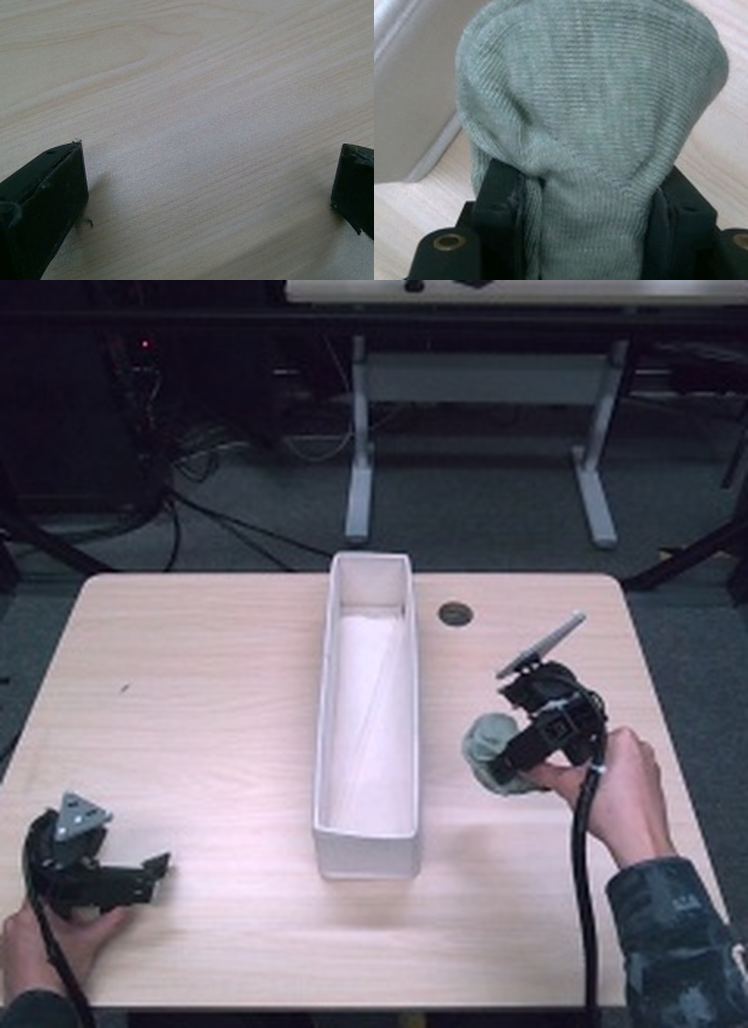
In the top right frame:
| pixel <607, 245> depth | 8 cm |
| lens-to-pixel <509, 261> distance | 8 cm |
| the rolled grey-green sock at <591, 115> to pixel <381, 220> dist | 20 cm |
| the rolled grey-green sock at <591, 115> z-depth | 8 cm |
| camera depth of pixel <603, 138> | 8 cm |
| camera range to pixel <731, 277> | 6 cm |
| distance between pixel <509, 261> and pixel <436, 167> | 17 cm |
